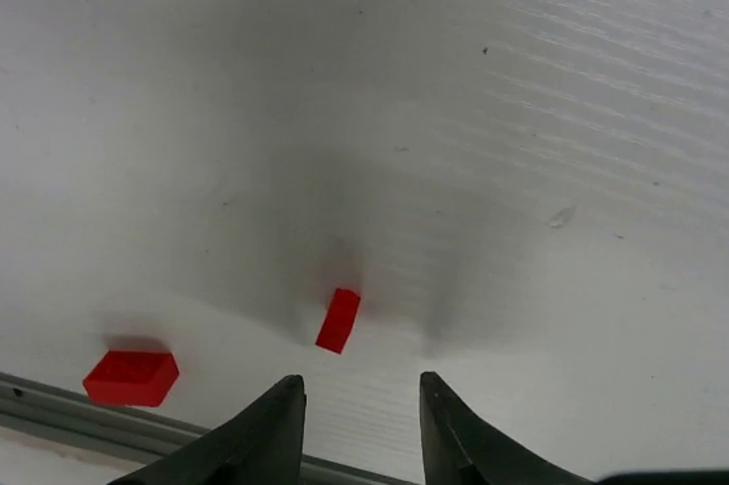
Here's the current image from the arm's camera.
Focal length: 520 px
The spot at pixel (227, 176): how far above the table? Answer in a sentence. It's 0.0 cm up.
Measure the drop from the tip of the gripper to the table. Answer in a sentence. The tips are 1.5 cm up.
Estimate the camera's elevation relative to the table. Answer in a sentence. It's 12.3 cm up.
